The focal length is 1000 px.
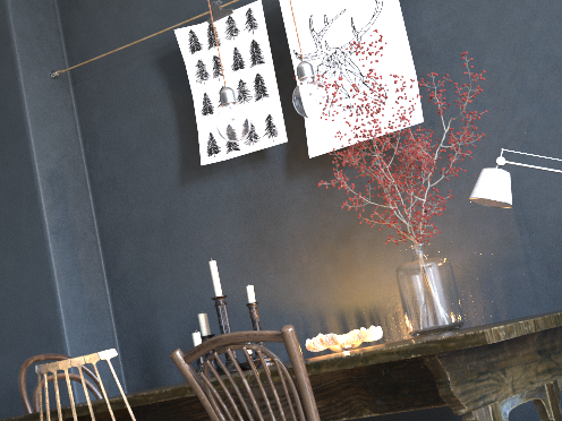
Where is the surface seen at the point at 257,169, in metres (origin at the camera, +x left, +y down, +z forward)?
(0.09, -0.16, 3.91)

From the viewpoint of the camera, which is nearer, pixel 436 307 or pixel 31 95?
pixel 436 307

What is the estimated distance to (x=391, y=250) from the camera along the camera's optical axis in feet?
11.8

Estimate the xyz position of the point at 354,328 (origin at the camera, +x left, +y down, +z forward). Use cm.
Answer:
(-26, 43, 368)

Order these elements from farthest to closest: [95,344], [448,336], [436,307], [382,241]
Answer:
1. [95,344]
2. [382,241]
3. [436,307]
4. [448,336]

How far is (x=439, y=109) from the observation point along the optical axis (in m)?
3.18

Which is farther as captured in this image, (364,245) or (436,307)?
(364,245)

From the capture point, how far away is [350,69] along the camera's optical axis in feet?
11.8

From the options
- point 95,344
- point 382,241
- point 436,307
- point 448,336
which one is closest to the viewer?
point 448,336

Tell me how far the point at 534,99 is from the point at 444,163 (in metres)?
0.37

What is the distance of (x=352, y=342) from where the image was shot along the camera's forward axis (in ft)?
10.6

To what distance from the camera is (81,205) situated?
14.2 ft

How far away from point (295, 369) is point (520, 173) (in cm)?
155

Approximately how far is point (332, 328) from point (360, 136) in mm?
858

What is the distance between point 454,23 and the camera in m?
3.47

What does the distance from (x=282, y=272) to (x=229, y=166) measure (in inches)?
18.9

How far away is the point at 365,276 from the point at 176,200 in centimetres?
92

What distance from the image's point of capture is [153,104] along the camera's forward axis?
4208mm

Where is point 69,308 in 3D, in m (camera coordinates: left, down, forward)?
(0.88, 0.41, 4.13)

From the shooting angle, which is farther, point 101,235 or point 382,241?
point 101,235

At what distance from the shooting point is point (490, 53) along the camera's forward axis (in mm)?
3404

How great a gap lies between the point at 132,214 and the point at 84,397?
31.4 inches

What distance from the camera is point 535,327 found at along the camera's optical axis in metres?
2.31
